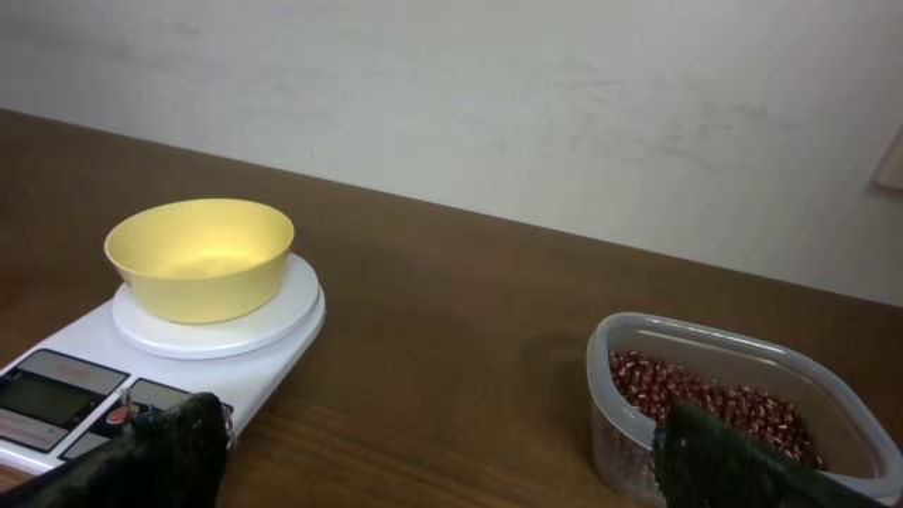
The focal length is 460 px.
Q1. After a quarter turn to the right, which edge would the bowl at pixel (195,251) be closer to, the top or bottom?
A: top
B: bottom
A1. A

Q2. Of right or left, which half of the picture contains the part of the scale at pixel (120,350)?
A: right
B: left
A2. B

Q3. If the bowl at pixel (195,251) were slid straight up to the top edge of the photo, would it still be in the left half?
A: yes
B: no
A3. A

